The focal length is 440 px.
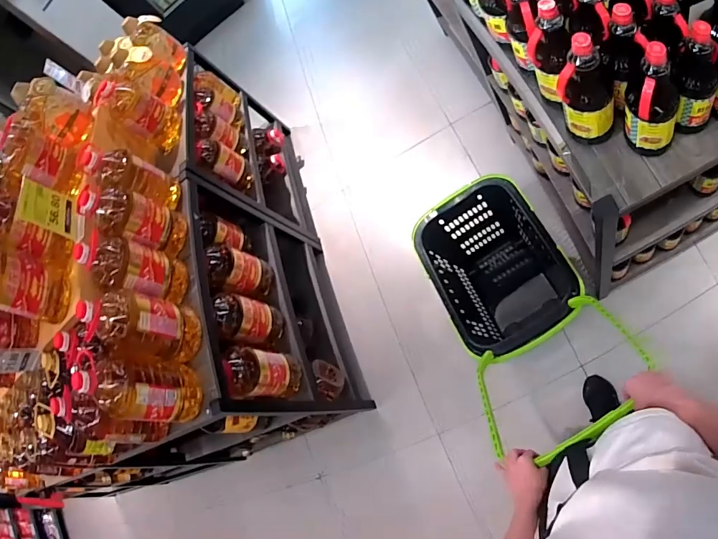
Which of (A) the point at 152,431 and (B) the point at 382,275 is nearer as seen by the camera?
(A) the point at 152,431

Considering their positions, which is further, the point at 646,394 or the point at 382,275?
the point at 382,275

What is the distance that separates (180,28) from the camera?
3222 millimetres

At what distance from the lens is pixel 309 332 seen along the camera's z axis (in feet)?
5.697

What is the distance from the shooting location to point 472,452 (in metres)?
1.539

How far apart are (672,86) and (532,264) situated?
1037mm

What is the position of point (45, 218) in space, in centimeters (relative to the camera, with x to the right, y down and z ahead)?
(-90.5, -12.0, 101.0)

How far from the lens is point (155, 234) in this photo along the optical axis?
1.196 meters

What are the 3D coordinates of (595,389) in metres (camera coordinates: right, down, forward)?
(0.787, 0.426, 1.302)

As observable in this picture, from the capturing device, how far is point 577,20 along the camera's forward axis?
2.195 feet

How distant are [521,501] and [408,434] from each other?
42.38 inches

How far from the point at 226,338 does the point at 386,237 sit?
0.884 m

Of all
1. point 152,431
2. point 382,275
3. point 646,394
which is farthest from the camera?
point 382,275

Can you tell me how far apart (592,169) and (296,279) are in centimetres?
144.2

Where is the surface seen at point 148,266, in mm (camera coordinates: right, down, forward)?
(-581, 0, 1104)

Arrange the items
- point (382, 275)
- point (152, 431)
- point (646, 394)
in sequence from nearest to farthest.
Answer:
point (646, 394) → point (152, 431) → point (382, 275)

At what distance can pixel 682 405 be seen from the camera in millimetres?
474

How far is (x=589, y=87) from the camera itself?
608mm

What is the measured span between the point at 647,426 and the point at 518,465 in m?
0.291

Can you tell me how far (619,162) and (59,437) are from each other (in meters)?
1.643

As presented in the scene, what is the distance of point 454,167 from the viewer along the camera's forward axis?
6.228 ft

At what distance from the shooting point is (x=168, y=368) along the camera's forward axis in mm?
1067
